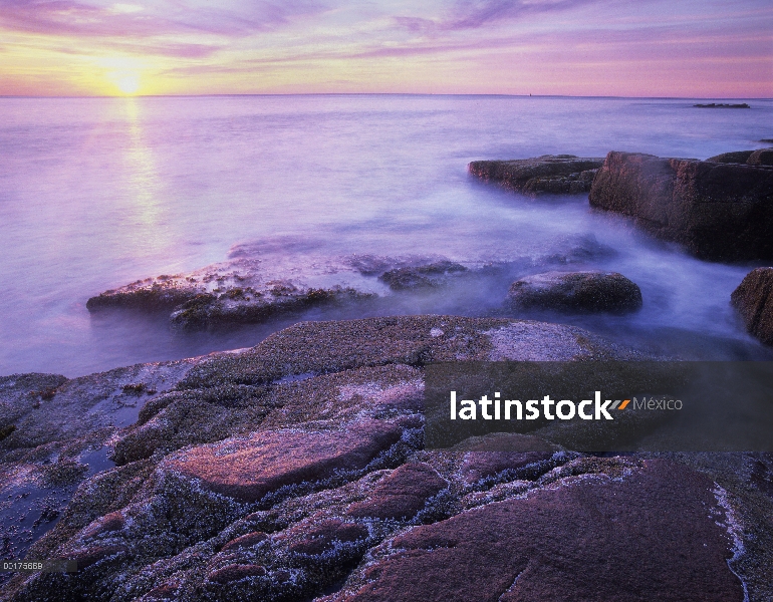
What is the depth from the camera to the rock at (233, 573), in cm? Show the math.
Edges: (208, 578), (263, 567)
Real size parallel to the image plane ≈ 25.7 cm
Size in the image = sqrt((263 - 208)^2 + (578 - 567)^2) = 56 px
Focal length ≈ 490 px
Distance from the camera = focal length * real size / size in the image = 490 * 25.7 / 56 = 224.9 cm
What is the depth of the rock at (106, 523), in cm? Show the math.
Edges: (83, 530), (124, 518)
Real size parallel to the image plane ≈ 23.8 cm
Size in the image = sqrt((124 - 83)^2 + (530 - 518)^2) = 43 px
Distance from the camera = focal length * real size / size in the image = 490 * 23.8 / 43 = 271.2 cm
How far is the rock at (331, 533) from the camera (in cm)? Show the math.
Edges: (289, 549), (363, 524)
Real size parallel to the image plane ≈ 38.3 cm
Size in the image = sqrt((363 - 289)^2 + (549 - 524)^2) = 78 px
Distance from the camera = focal length * real size / size in the image = 490 * 38.3 / 78 = 240.6 cm
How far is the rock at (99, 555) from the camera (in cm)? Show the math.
Edges: (75, 570), (126, 547)
Real size parallel to the image plane ≈ 28.7 cm
Size in the image = sqrt((126 - 75)^2 + (570 - 547)^2) = 56 px
Distance from the camera = focal length * real size / size in the image = 490 * 28.7 / 56 = 251.1 cm
